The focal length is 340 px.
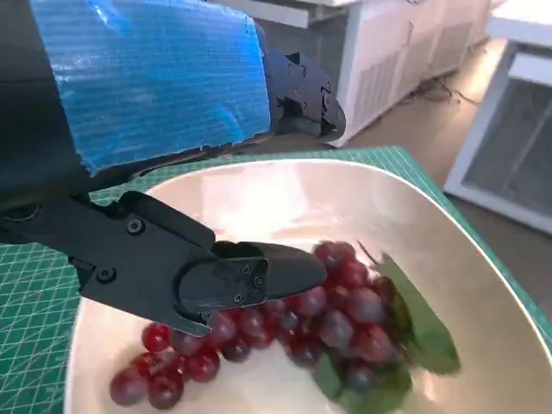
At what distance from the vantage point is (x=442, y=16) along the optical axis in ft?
6.953

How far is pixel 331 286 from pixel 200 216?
123mm

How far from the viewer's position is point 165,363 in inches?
7.03

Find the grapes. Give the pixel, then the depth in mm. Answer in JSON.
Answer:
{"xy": [345, 311], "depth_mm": 184}

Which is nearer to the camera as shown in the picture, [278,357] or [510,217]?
[278,357]

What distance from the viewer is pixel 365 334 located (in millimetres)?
175

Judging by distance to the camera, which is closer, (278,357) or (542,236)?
(278,357)

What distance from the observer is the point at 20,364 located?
0.662 ft

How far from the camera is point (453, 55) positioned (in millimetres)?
2638

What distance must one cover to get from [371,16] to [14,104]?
167.1cm

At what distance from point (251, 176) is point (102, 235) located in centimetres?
20.4

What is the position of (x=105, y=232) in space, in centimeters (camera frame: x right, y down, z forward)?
(-3.8, 0.5, 7.6)

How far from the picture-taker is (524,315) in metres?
0.178

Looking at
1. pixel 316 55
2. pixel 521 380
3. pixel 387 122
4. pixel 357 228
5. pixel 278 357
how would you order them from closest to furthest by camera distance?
pixel 521 380
pixel 278 357
pixel 357 228
pixel 316 55
pixel 387 122

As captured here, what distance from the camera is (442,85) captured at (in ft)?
8.300

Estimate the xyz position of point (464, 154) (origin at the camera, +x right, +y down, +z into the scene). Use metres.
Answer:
(0.776, -0.223, 1.375)

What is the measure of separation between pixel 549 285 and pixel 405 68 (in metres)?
1.437

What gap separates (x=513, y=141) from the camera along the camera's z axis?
124.9cm
